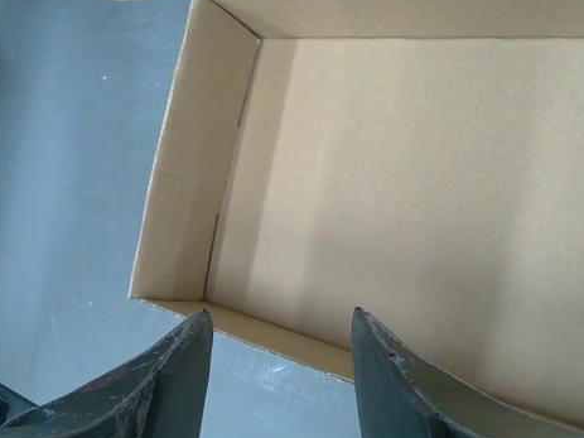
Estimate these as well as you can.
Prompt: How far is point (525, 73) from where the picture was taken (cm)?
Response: Approximately 24.9 centimetres.

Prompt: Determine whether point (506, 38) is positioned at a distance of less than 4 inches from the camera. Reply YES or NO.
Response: NO.

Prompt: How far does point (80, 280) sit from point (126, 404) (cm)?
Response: Approximately 35.8 centimetres.

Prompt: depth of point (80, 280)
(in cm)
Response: Approximately 40.3 centimetres.

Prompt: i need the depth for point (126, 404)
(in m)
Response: Approximately 0.078 metres.

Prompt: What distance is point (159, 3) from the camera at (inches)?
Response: Approximately 15.4 inches.

